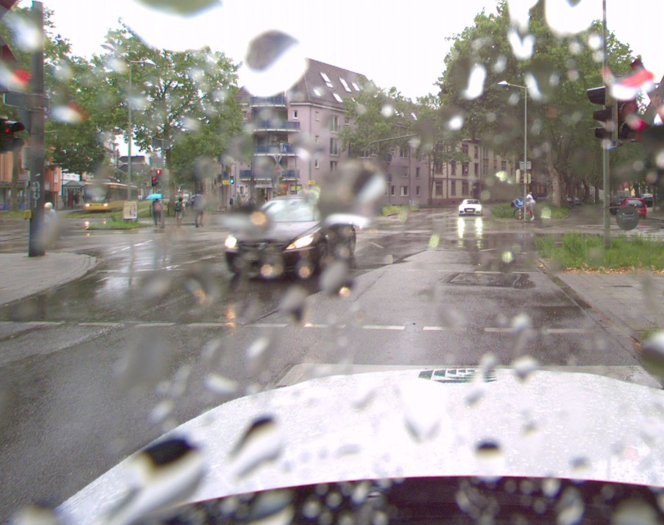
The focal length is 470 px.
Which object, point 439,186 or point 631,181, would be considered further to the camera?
point 439,186

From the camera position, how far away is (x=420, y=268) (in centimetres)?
923

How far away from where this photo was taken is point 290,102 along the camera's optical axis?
2125 inches

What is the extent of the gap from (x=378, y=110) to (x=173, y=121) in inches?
832

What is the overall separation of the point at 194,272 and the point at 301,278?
242 centimetres

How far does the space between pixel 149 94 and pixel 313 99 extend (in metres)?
17.5

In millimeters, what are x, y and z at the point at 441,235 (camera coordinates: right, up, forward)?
(3777, 861, 15863)

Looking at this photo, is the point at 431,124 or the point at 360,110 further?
the point at 431,124

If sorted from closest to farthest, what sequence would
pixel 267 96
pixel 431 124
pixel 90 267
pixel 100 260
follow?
pixel 90 267, pixel 100 260, pixel 267 96, pixel 431 124

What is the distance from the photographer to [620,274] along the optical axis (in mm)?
7860

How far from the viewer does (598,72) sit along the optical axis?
19.9ft

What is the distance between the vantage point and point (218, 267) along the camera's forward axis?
1081 centimetres

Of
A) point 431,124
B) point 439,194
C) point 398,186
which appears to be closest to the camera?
point 431,124

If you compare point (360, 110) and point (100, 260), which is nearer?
point (100, 260)

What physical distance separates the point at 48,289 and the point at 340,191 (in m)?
50.0

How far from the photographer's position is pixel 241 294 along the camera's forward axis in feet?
29.7

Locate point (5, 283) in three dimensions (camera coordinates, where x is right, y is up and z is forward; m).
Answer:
(-5.58, -0.25, 10.25)

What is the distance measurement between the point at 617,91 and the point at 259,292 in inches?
272

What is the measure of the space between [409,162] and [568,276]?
202 ft

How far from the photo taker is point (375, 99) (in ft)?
172

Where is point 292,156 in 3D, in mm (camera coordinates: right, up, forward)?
(-4227, 11950, 55233)

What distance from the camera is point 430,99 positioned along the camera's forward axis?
60659 mm

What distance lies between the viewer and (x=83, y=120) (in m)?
38.6
